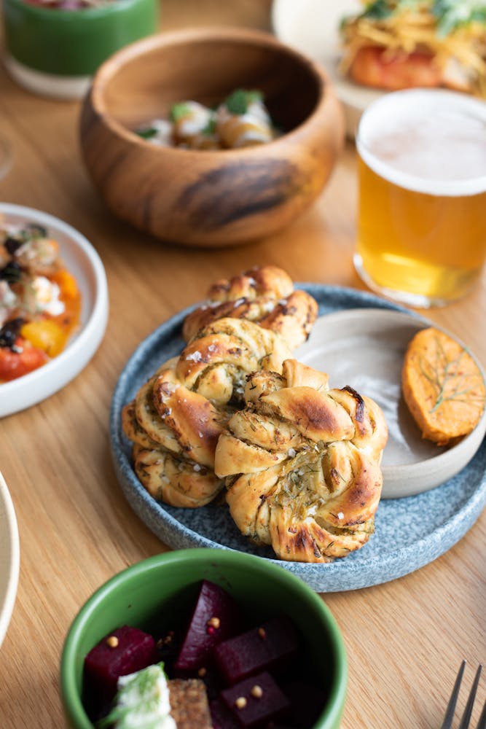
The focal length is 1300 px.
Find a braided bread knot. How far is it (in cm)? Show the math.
Location: (302, 464)
Edge pixels: (288, 359), (318, 560)
Size in pixels = sqrt((318 - 288)^2 + (560 - 359)^2) = 203 px
Actual size ≈ 9.2 cm
Depth = focal length * actual size / size in pixels = 1300 * 9.2 / 203 = 58.9 cm
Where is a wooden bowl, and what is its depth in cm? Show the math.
Location: (210, 175)
Edge pixels: (81, 135), (343, 138)
Size in pixels = sqrt((343 - 81)^2 + (138 - 135)^2) = 262 px
Actual size ≈ 15.6 cm
Depth = focal length * actual size / size in pixels = 1300 * 15.6 / 262 = 77.4 cm
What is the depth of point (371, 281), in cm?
78.5
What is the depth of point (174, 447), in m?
0.616
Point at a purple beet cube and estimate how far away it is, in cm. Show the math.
Location: (208, 627)
Edge pixels: (186, 671), (225, 590)
Size in pixels = sqrt((225 - 186)^2 + (671 - 590)^2) = 90 px
Actual size ≈ 3.7 cm
Depth = focal length * actual size / size in pixels = 1300 * 3.7 / 90 = 53.4 cm
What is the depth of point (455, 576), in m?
0.627
